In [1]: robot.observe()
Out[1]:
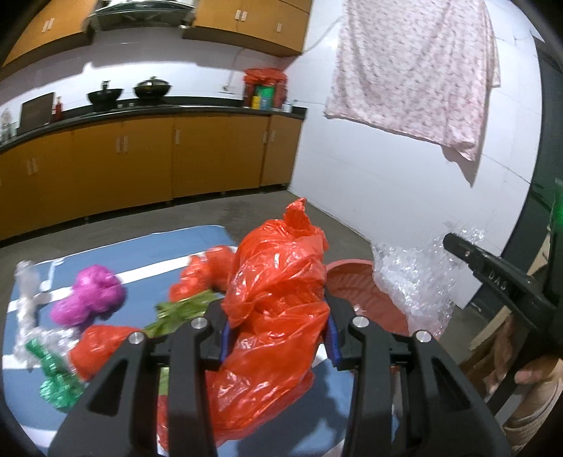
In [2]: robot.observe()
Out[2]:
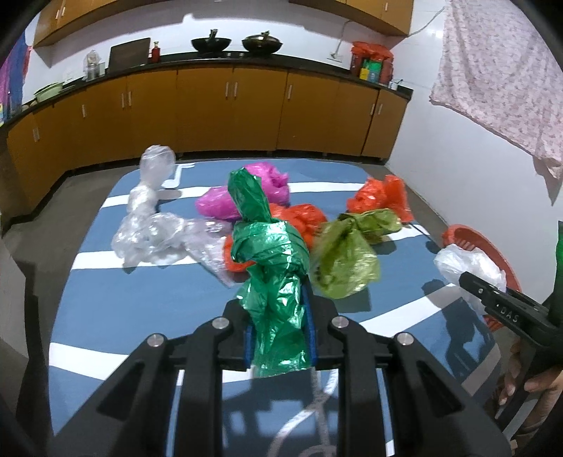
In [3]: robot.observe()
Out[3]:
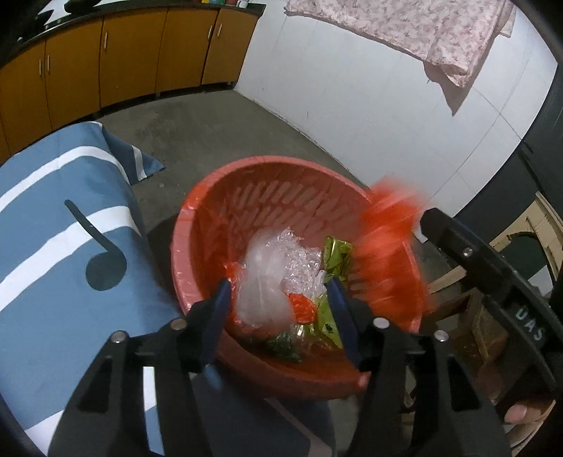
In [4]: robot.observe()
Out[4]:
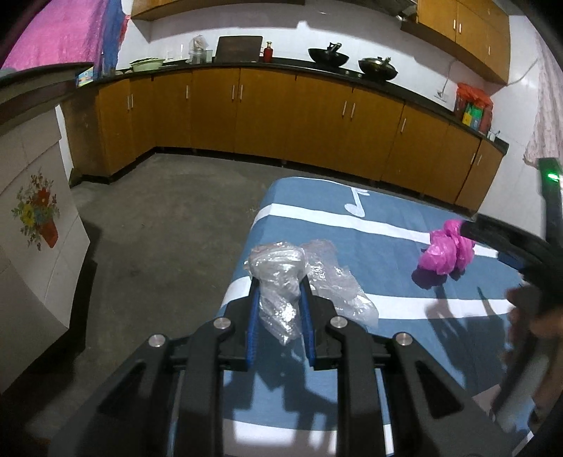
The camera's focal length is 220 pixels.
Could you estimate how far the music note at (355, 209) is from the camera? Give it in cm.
about 30.6 cm

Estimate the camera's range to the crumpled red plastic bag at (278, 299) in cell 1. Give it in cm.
about 8.5 cm

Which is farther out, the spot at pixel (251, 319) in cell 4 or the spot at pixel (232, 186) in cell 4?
the spot at pixel (232, 186) in cell 4

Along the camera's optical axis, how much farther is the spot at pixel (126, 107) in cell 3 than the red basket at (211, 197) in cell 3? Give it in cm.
about 80.6 cm

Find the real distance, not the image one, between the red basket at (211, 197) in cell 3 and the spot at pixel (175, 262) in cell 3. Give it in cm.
about 8.0 cm

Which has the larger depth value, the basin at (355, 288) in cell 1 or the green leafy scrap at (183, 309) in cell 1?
the basin

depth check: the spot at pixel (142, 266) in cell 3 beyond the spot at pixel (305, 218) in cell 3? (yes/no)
no

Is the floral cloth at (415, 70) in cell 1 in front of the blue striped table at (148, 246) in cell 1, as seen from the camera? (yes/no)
no

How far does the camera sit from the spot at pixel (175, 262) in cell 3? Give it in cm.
about 13.6 cm

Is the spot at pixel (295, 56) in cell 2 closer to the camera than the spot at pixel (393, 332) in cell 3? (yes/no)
no

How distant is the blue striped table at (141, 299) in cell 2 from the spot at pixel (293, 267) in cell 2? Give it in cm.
about 17.0 cm

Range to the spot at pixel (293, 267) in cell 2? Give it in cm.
about 9.8 cm

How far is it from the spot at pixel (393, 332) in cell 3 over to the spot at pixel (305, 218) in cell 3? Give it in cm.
about 28.0 cm

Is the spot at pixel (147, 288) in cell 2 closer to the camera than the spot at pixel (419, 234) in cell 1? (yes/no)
yes

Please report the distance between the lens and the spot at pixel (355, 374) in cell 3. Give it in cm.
about 12.9 cm

